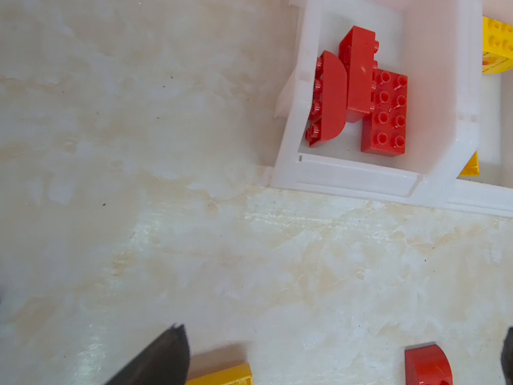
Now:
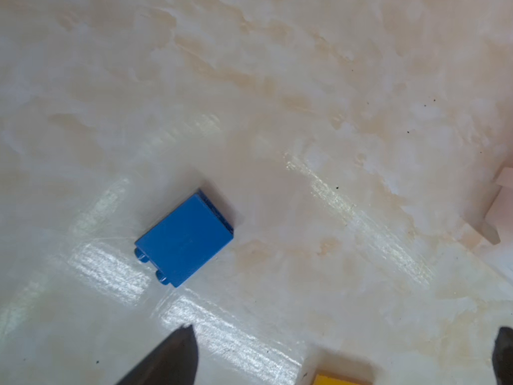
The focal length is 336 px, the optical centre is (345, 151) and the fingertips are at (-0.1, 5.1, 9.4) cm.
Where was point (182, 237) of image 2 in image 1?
out of view
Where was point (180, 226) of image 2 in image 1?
out of view
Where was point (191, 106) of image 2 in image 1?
out of view
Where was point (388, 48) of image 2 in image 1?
[94, 54]
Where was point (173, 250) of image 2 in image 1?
out of view
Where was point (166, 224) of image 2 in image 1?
out of view
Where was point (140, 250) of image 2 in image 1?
out of view
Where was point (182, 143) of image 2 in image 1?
out of view
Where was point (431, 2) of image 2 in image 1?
out of view
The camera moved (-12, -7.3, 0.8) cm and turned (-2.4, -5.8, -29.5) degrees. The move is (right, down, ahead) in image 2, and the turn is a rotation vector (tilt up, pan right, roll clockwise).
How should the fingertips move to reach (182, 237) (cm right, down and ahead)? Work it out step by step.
In image 1: out of view, so can't triangulate
Depth ≈ 17.8 cm
Right of the camera ≈ -8.7 cm
Down from the camera ≈ 4.2 cm
Offset = (right, down, depth) − fingertips = (-8.7, 4.2, 17.8) − (-0.1, 5.1, 9.4) = (-8.6, -0.9, 8.4) cm
Between the fingers? no
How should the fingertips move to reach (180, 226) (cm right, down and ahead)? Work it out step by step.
In image 1: out of view, so can't triangulate
Depth ≈ 17.8 cm
Right of the camera ≈ -8.7 cm
Down from the camera ≈ 3.7 cm
Offset = (right, down, depth) − fingertips = (-8.7, 3.7, 17.8) − (-0.1, 5.1, 9.4) = (-8.6, -1.4, 8.4) cm
Between the fingers? no
